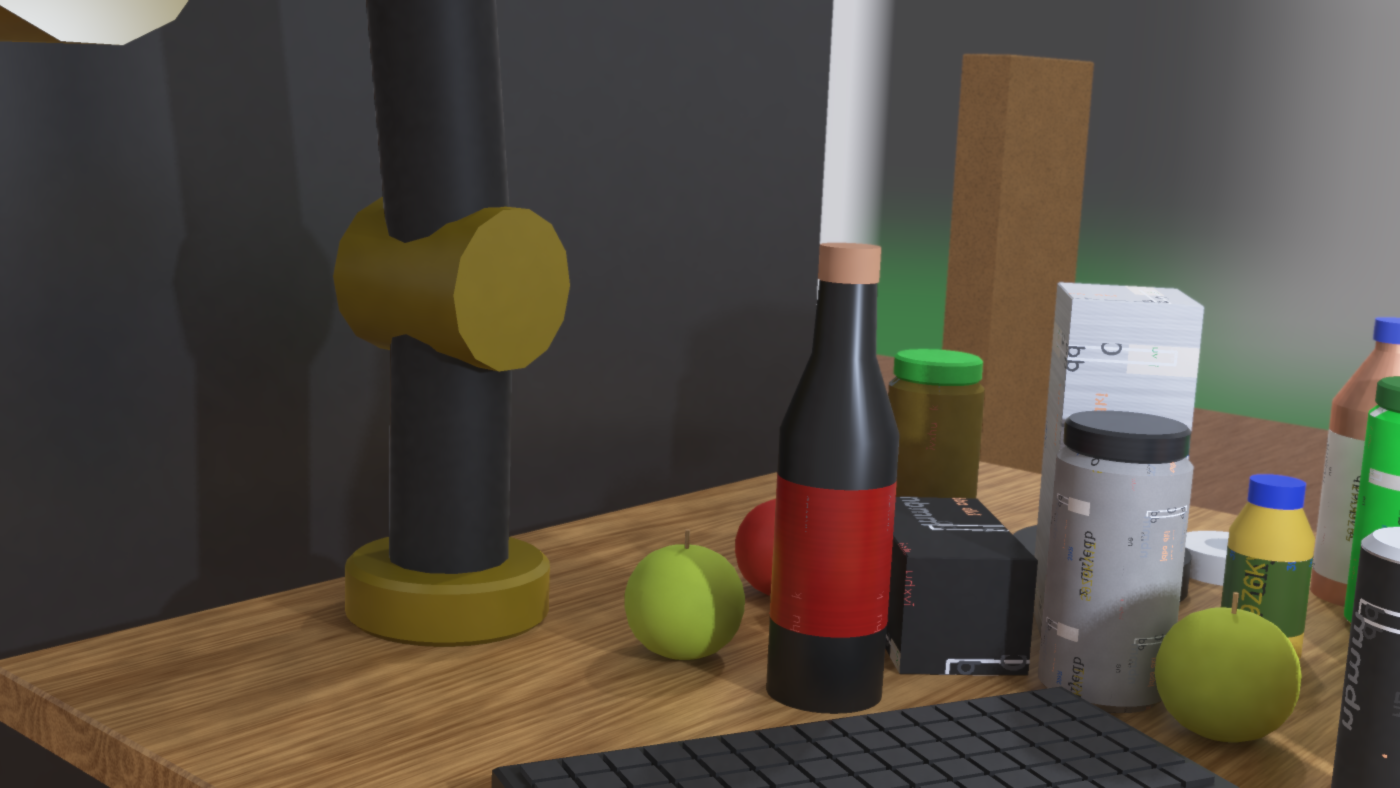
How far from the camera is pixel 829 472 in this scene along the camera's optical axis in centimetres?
77.4

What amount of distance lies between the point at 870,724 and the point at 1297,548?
299 millimetres

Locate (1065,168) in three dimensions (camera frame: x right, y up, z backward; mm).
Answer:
(943, 581, -4114)

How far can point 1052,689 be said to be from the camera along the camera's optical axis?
0.795 metres

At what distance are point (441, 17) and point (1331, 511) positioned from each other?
0.626 m

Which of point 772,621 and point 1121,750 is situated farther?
point 772,621

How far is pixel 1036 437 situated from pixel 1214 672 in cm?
352.4

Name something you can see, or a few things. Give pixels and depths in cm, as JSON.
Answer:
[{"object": "bottle", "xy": [1272, 555], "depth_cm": 88.6}]

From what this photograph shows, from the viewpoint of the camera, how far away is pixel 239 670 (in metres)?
0.820

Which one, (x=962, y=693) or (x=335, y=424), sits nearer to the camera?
(x=962, y=693)

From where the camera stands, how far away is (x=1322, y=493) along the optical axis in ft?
3.359

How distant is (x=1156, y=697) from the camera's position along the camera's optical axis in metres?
0.812

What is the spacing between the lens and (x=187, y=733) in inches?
29.13

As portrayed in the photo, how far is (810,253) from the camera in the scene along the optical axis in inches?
57.56

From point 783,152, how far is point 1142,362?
1.953ft

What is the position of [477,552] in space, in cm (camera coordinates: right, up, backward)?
(-12.3, -8.8, -88.4)

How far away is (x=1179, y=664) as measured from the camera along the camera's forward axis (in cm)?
76.8

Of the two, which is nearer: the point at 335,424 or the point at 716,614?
the point at 716,614
